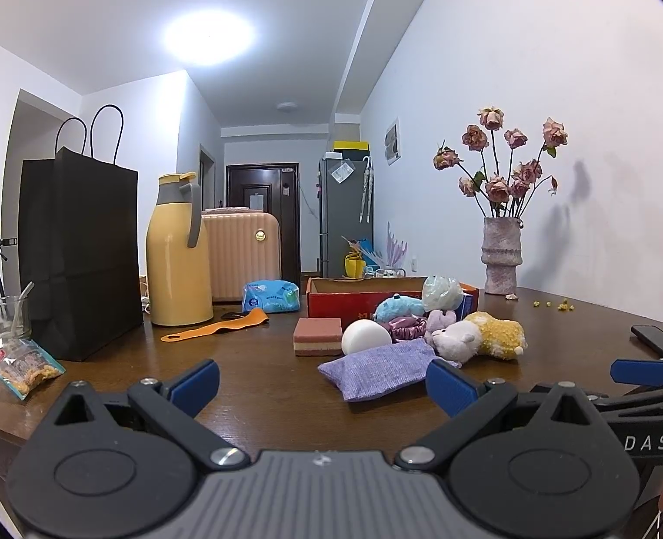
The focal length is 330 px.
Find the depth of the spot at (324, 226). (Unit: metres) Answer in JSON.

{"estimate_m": 3.44}

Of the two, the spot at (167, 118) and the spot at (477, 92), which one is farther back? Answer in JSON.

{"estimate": "spot at (167, 118)"}

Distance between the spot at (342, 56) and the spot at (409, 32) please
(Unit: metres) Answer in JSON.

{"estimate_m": 0.99}

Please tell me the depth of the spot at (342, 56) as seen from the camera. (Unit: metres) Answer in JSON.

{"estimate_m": 2.72}

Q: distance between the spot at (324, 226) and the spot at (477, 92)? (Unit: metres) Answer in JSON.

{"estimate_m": 2.34}

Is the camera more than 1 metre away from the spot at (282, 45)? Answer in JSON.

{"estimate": true}

